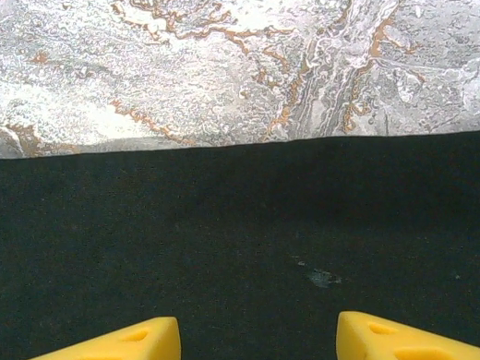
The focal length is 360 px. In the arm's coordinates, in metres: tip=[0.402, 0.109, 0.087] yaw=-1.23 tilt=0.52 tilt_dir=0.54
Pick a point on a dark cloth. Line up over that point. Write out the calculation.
Dark cloth: pixel (249, 243)
Going straight down, the gripper lands at: (273, 289)
Gap right in the picture ≈ -0.010 m
Gap up in the picture ≈ 0.019 m
Picture right, in the arm's axes = (cos(yaw), sin(yaw)) = (cos(-1.23), sin(-1.23)) = (0.334, -0.942)
Picture up, in the arm's axes = (-sin(yaw), cos(yaw)) = (0.942, 0.334)
Move = gap right * picture right + gap up * picture up = -0.010 * (0.334, -0.942) + 0.019 * (0.942, 0.334) = (0.015, 0.016) m
New position = tip + move = (0.402, 0.109) + (0.015, 0.016) = (0.417, 0.125) m
Distance to move = sqrt(0.015^2 + 0.016^2) = 0.022 m
Lined up to begin with (within 0.02 m)? 0.022 >= 0.02, so no
